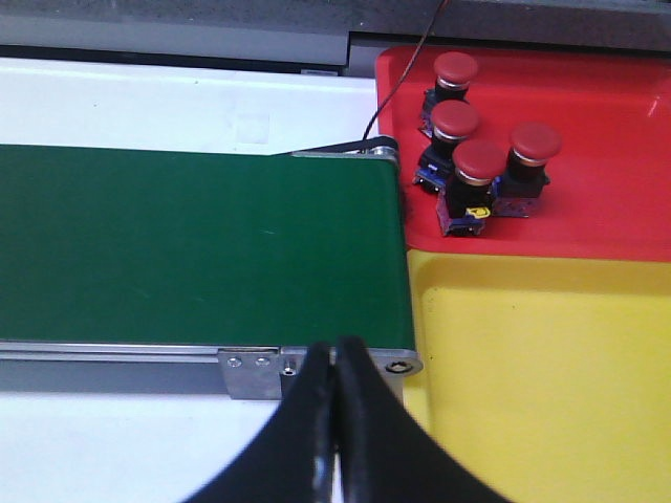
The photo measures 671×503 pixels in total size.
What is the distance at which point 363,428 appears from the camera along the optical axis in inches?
3.04

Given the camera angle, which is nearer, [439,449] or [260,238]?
[439,449]

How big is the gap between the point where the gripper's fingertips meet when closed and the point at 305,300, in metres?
0.188

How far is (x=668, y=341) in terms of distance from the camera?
1.228 ft

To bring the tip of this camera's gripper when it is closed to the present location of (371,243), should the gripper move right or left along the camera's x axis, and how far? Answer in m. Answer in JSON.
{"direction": "right", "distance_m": 0.022}

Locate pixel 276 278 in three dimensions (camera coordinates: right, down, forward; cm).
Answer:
(-3.4, 2.3, 31.1)

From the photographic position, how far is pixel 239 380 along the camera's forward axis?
30.9 centimetres

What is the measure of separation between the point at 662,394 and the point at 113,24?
55.6cm

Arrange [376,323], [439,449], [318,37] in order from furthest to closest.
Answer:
[318,37] > [376,323] > [439,449]

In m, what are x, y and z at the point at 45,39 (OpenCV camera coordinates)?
(-0.288, -0.201, 0.523)

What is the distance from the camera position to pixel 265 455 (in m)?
0.070

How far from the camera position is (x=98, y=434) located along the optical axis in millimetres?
316

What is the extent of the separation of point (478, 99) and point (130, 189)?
1.176 feet

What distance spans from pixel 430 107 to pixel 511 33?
0.367 feet

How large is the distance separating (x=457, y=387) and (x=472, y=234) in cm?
12.9

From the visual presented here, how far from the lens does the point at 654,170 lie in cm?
48.7

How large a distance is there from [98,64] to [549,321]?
1.606ft

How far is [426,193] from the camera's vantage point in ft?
1.472

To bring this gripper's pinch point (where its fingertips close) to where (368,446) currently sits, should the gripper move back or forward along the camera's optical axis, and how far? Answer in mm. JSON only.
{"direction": "back", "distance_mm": 45}

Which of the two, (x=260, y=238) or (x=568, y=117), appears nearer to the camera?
(x=260, y=238)

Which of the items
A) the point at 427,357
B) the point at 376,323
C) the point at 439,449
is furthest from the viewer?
the point at 427,357

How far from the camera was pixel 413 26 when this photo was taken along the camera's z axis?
48.9 centimetres

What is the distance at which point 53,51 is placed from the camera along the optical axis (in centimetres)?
53.4

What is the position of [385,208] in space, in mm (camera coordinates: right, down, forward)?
(36, -21, 348)

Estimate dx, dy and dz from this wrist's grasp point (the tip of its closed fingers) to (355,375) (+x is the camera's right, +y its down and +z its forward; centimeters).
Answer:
(0.1, -0.7, -2.3)

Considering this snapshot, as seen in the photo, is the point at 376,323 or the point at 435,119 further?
the point at 435,119

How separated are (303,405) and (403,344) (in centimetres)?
21.0
